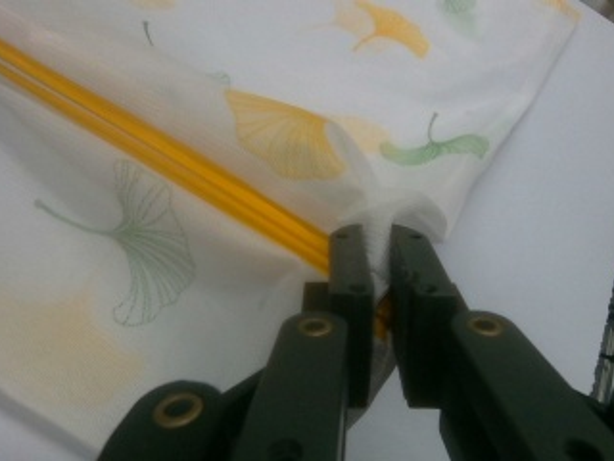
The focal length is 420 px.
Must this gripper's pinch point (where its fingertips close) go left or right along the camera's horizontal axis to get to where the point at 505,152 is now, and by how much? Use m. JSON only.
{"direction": "right", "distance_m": 0.096}

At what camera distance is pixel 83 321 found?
13.9 cm

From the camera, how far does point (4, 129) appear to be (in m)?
0.161

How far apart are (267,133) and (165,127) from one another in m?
0.038

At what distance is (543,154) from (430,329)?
8.23 inches

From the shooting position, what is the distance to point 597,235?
0.702 ft

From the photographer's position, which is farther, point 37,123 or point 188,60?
point 188,60

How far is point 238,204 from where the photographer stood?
139 mm

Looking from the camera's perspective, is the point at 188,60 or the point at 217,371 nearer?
the point at 217,371

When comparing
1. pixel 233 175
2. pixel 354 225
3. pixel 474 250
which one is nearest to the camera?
pixel 354 225

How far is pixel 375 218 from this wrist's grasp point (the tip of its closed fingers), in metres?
0.021

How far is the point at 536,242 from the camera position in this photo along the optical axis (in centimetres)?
20.2

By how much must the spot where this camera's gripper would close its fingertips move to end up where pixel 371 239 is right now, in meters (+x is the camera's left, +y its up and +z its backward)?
(-0.002, 0.004, -0.007)

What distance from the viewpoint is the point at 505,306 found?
18.0 centimetres

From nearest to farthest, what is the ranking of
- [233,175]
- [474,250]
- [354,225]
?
[354,225]
[233,175]
[474,250]

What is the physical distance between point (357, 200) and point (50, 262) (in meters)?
0.105

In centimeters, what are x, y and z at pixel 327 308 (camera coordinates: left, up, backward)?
(-0.4, -1.5, -8.2)

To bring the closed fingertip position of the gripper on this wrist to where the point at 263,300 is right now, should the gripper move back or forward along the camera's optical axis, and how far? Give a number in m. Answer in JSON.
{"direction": "forward", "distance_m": 0.024}

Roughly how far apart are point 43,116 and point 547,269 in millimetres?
227

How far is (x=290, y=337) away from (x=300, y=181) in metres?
0.083

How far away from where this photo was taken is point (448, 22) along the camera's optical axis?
10.96 inches

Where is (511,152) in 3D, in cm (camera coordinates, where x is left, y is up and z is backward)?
(-11.7, 4.4, -23.0)

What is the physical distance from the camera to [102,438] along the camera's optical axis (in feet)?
0.410

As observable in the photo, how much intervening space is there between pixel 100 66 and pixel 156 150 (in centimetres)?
4.6

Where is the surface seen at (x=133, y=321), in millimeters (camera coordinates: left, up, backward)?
(53, -28, -131)

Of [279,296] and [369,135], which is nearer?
[279,296]

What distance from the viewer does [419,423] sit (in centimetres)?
14.7
